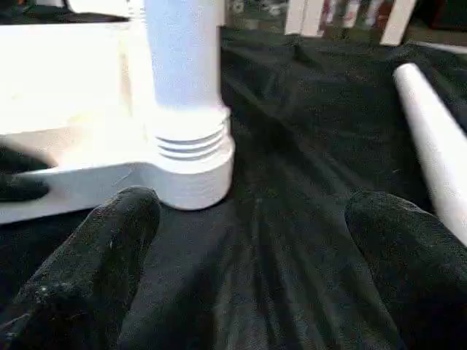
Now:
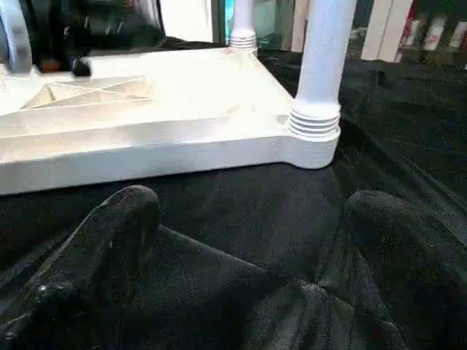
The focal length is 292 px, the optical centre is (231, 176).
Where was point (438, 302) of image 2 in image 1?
on the gripper
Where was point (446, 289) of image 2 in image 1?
on the gripper
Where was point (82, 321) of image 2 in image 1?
on the gripper
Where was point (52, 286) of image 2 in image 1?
on the gripper
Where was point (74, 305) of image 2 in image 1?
on the gripper
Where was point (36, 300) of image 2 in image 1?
on the gripper
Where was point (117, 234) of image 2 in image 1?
on the gripper
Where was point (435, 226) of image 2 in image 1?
on the gripper
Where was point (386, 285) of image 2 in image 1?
on the gripper
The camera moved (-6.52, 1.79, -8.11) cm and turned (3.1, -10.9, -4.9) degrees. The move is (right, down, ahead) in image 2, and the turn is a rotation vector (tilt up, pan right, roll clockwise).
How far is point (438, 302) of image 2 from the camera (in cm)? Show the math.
In image 1: it moves with the camera, so can't triangulate
Estimated depth ~ 6.4 cm
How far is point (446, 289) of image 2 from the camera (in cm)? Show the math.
In image 1: it moves with the camera, so can't triangulate
Estimated depth ~ 6.2 cm
